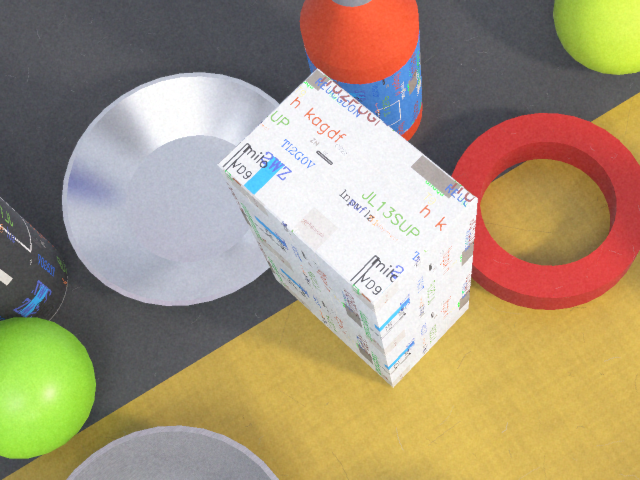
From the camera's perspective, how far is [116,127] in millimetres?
619

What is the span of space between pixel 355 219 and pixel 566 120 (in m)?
0.21

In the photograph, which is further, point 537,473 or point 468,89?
point 468,89

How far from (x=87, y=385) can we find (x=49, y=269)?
0.08m

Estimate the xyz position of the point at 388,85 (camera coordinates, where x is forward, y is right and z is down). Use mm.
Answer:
(535, 37, -83)

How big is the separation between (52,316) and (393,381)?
0.685 ft

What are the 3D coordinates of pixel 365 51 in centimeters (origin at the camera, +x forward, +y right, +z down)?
(50.7, 2.3, -9.6)

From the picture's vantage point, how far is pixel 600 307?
56.3 centimetres

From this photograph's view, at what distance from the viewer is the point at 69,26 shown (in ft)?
2.20

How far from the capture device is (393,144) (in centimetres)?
42.8

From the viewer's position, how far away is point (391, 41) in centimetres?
50.8

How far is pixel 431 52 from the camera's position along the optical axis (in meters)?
0.63

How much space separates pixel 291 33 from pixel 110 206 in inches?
6.43

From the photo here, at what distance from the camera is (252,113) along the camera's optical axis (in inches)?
24.13

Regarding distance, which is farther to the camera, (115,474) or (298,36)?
(298,36)

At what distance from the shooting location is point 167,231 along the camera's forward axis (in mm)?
606

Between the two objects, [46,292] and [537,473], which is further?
[46,292]

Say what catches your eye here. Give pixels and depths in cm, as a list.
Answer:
- plate (165, 190): 61.6 cm
